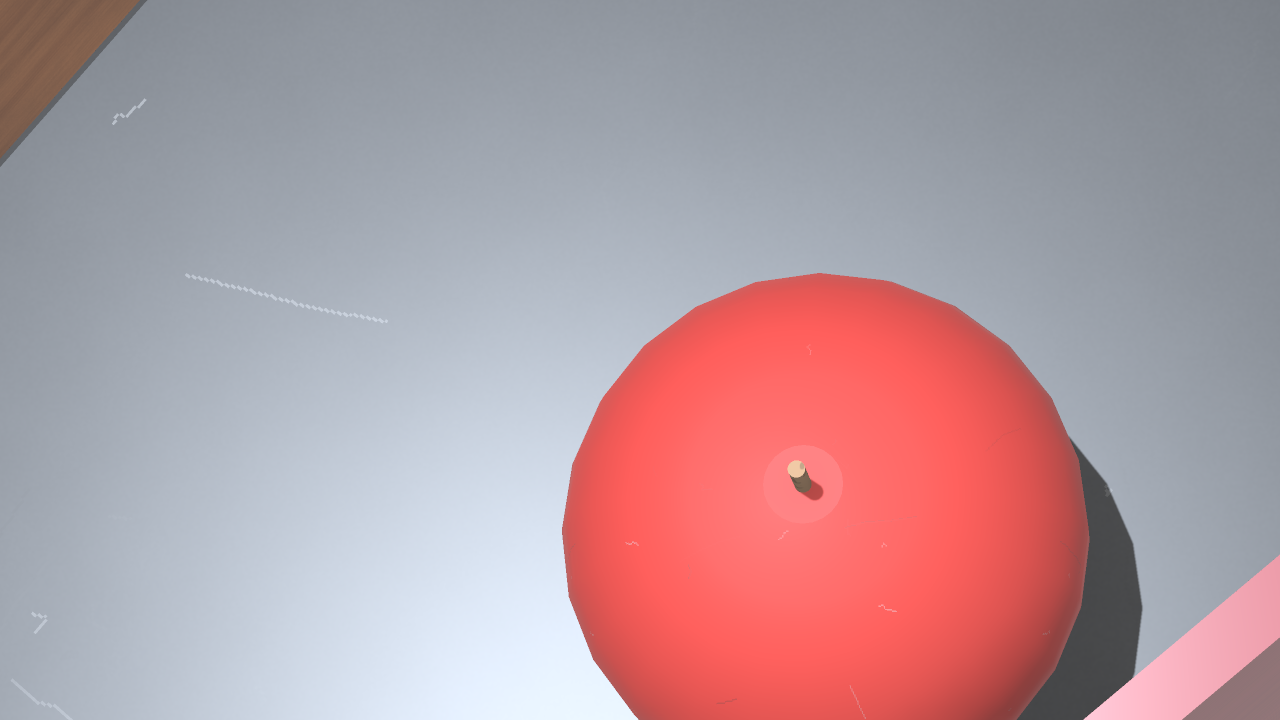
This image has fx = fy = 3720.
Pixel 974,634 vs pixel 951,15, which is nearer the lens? pixel 974,634
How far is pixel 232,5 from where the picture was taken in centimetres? 64.8 centimetres
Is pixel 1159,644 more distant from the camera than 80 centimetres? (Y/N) N
